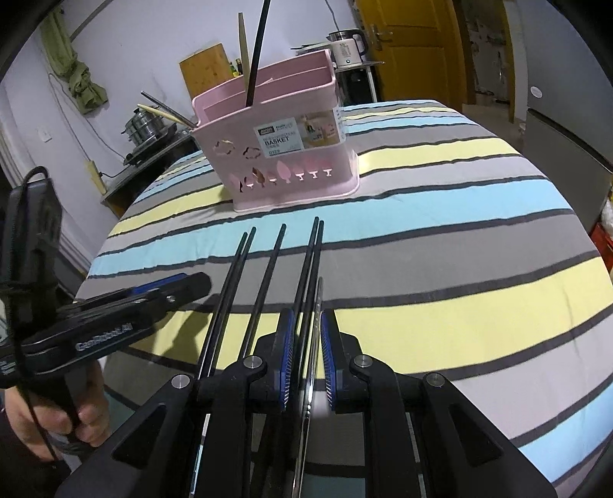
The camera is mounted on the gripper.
Question: Can you tell me which is farther away, the pink basket @ (x=284, y=153) or the striped cloth @ (x=441, y=318)?
Answer: the pink basket

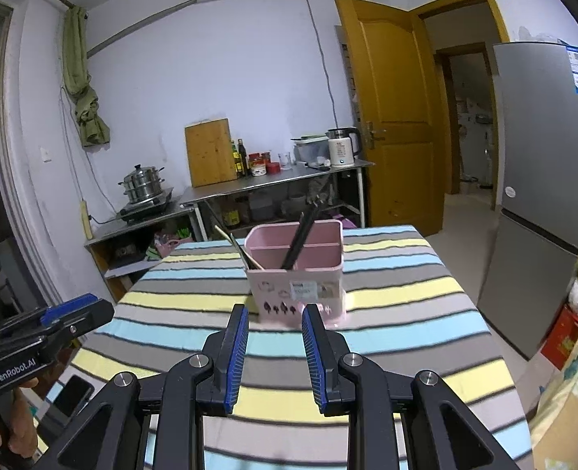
Question: Can you tell me which is farther away, the striped tablecloth @ (x=398, y=322) or point (x=211, y=446)?
Answer: the striped tablecloth @ (x=398, y=322)

